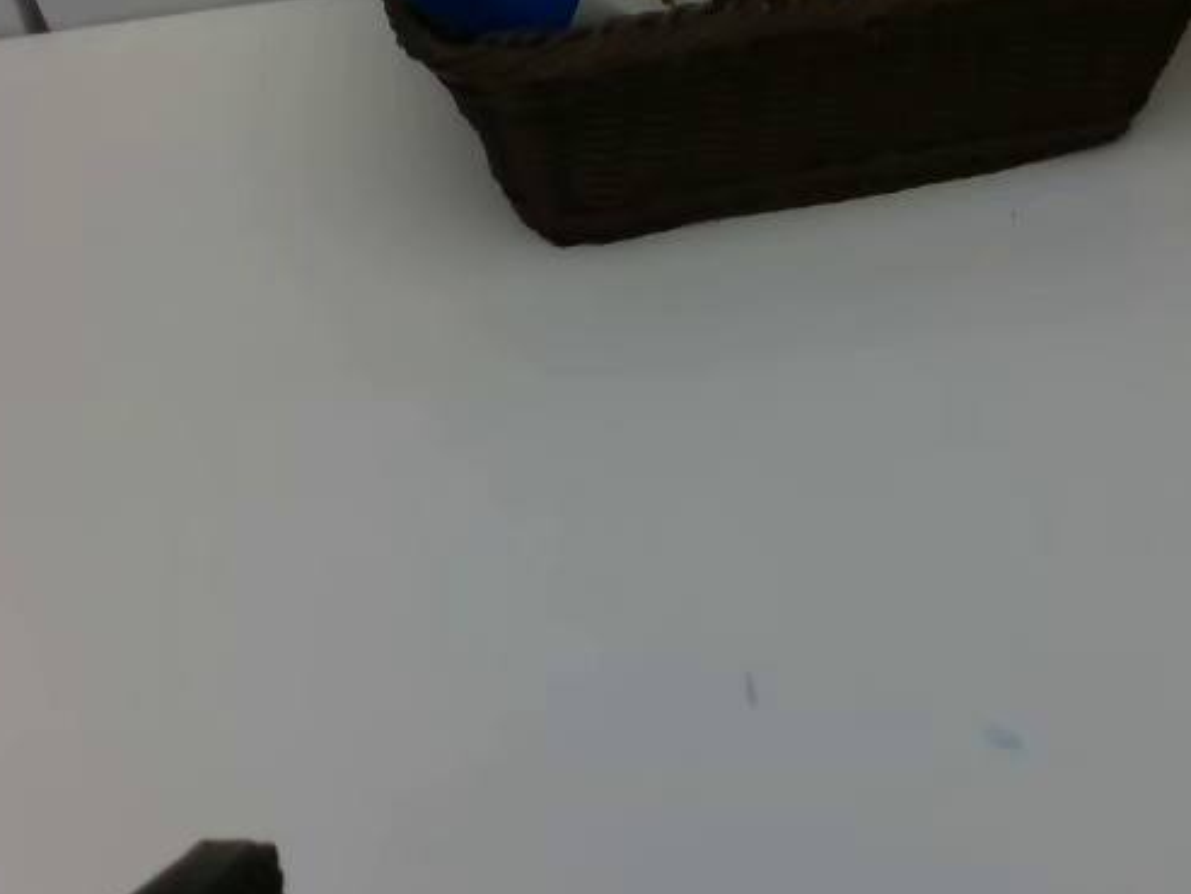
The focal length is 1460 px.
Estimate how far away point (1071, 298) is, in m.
0.513
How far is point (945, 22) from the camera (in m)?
0.476
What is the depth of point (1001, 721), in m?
0.419
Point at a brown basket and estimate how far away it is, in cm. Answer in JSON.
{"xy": [1015, 51], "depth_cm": 49.6}
